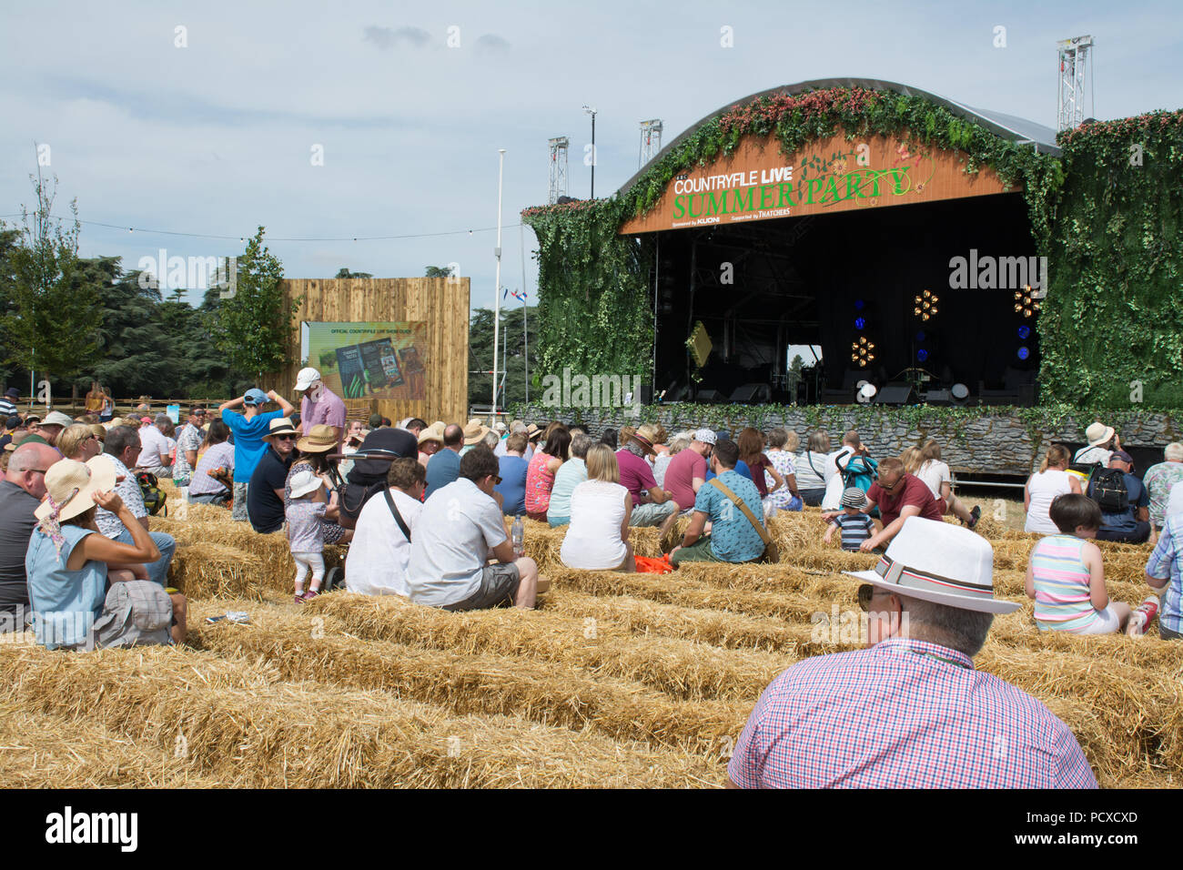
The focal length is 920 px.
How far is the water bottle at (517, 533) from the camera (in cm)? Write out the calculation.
Edge pixels: (517, 515), (517, 554)
Real size ~ 30.6 cm
Size in pixels = 554 - 515 = 39 px
Depth = focal length * real size / size in pixels = 920 * 30.6 / 39 = 721.8 cm
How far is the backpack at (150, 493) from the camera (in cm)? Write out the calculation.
Edge pixels: (145, 471), (159, 515)
Real size ~ 39.4 cm
Size in pixels = sqrt((159 - 145)**2 + (515 - 471)**2) = 46 px
Depth = focal length * real size / size in pixels = 920 * 39.4 / 46 = 788.0 cm
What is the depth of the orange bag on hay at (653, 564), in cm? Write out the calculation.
Edge pixels: (635, 563), (672, 566)
Real size ~ 31.6 cm
Size in pixels = sqrt((672 - 635)**2 + (566 - 563)**2) = 37 px
Depth = focal length * real size / size in pixels = 920 * 31.6 / 37 = 785.7 cm
